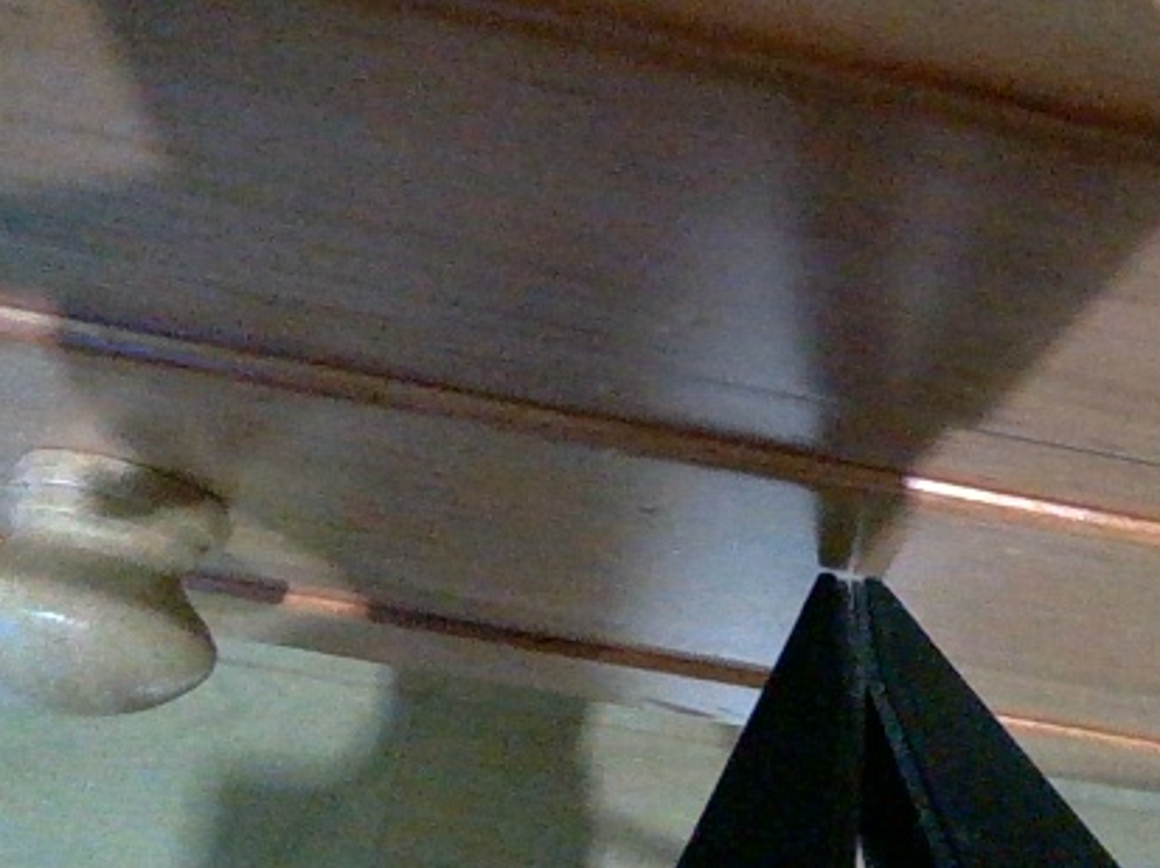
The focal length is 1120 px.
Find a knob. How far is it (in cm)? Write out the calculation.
Pixel: (63, 582)
Edges: (48, 708), (90, 453)
Span in pixels = sqrt((90 - 48)^2 + (708 - 453)^2) = 258 px
Actual span ≈ 2.3 cm
Distance = focal length * actual span / span in pixels = 1120 * 2.3 / 258 = 10.0 cm
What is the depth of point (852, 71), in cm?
5.3
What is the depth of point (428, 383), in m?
0.080
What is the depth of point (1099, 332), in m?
0.065
